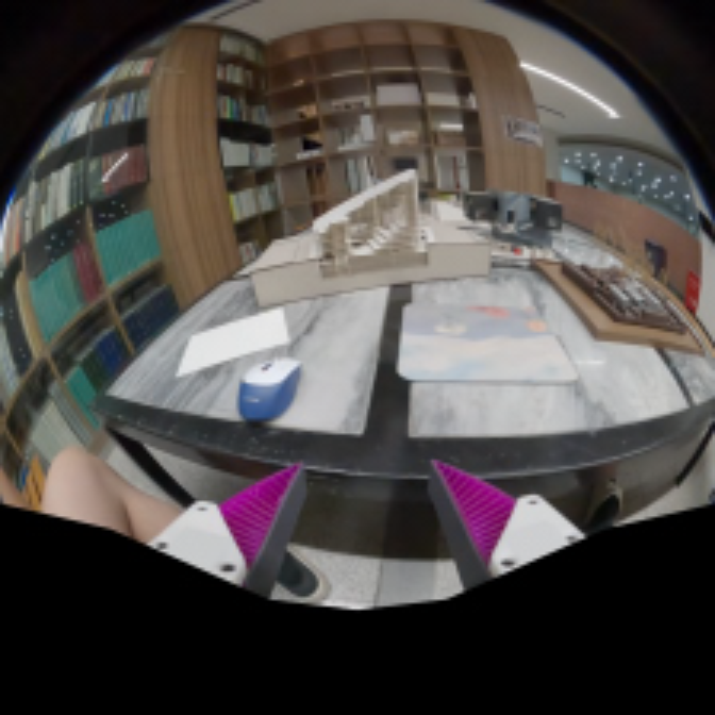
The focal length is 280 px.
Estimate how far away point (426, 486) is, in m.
0.232
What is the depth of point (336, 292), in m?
0.588
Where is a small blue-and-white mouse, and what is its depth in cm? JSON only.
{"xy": [272, 384], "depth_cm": 31.2}
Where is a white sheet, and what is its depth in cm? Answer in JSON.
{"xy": [237, 343], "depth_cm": 46.3}
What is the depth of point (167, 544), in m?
0.061
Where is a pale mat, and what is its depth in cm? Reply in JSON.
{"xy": [486, 333], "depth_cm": 40.5}
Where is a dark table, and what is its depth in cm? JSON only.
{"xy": [480, 410], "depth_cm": 28.4}
